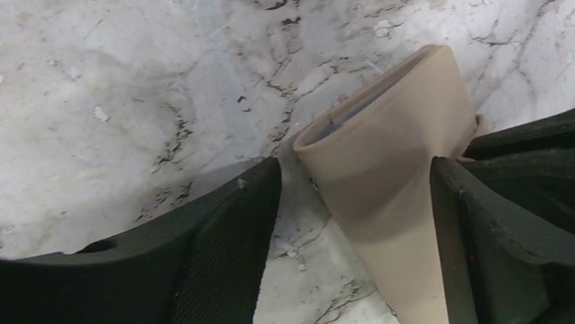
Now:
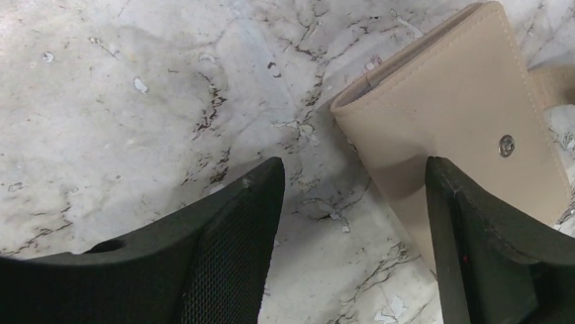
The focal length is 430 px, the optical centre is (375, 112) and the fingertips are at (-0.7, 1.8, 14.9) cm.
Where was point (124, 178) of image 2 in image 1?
[70, 214]
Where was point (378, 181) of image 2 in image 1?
[338, 217]
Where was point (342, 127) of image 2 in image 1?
[306, 165]
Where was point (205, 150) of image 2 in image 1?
[164, 184]
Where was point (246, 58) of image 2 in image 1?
[217, 91]
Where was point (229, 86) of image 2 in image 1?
[196, 119]
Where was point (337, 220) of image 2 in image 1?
[294, 258]
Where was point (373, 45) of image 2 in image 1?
[341, 84]
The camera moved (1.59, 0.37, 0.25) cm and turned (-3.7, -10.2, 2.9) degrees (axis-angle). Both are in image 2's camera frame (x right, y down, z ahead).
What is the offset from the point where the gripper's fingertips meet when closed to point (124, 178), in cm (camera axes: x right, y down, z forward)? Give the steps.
Match in image 1: (70, 214)
Lens distortion: small
With the camera's turn undone = (70, 214) rotated by (3.7, 10.2, -2.9) degrees = (180, 188)
Parallax in x = 180 - 124 = 56 px
Pixels from centre = 180 - 375 = -195 px
Depth = (focal length · move right - pixels from centre · move ahead) / parallax = (430 · 1.59 - (-195) · 0.25) / 56 = (683.7 - (-48.75)) / 56 = 732.45 / 56 = 13.1 cm
Right of the camera = (x - centre x) · depth / focal length = (124 - 375) · 13.1 / 430 = -7.6 cm
Down from the camera = (y - centre y) · depth / focal length = (178 - 112) · 13.1 / 430 = 2.0 cm
Offset = (right, down, depth) - fingertips = (-7.6, 2.0, 13.1) - (-0.7, 1.8, 14.9) = (-6.9, 0.2, -1.8) cm
Between the fingers? no
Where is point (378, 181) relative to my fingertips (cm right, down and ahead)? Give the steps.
Match in image 1: (338, 217)
Lens distortion: small
With the camera's turn undone = (338, 217) rotated by (3.7, 10.2, -2.9) degrees = (419, 188)
Parallax in x = 419 - 378 = 41 px
Pixels from centre = 419 - 375 = 44 px
Depth = (focal length · move right - pixels from centre · move ahead) / parallax = (430 · 1.59 - 44 · 0.25) / 41 = (683.7 - 11) / 41 = 672.7 / 41 = 16.4 cm
Right of the camera = (x - centre x) · depth / focal length = (378 - 375) · 16.4 / 430 = 0.1 cm
Down from the camera = (y - centre y) · depth / focal length = (181 - 112) · 16.4 / 430 = 2.6 cm
Offset = (right, down, depth) - fingertips = (0.1, 2.6, 16.4) - (-0.7, 1.8, 14.9) = (0.8, 0.8, 1.5) cm
Between the fingers? maybe
